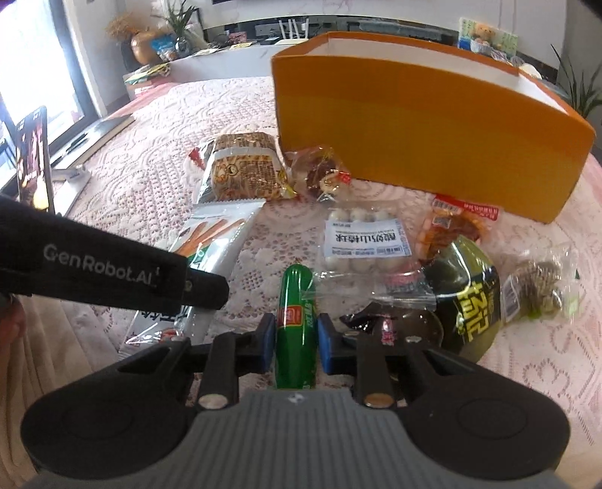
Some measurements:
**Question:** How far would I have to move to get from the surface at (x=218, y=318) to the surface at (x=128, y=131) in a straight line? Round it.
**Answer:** About 46 centimeters.

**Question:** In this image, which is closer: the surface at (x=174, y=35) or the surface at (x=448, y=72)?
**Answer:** The surface at (x=448, y=72).

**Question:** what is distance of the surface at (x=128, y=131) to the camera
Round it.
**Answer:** About 43 centimeters.

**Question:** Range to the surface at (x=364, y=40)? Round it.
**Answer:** About 30 centimeters.

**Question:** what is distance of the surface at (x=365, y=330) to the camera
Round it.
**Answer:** About 15 centimeters.

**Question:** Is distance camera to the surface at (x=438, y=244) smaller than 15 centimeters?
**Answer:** Nope.

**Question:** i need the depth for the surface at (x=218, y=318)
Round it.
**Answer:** About 18 centimeters.

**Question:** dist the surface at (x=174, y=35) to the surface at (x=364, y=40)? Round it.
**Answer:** About 221 centimeters.

